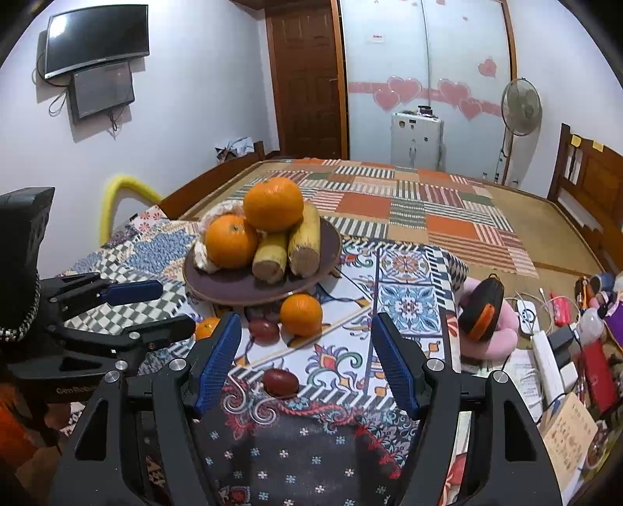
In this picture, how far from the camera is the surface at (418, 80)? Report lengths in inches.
approx. 54.1 in
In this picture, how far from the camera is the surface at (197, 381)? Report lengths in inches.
approx. 2.5 in
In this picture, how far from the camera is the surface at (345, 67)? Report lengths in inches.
approx. 59.0 in
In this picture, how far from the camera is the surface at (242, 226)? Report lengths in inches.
approx. 10.2 in
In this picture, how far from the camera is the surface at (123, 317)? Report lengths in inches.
approx. 9.1 in
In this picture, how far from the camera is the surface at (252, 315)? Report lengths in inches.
approx. 9.0 in
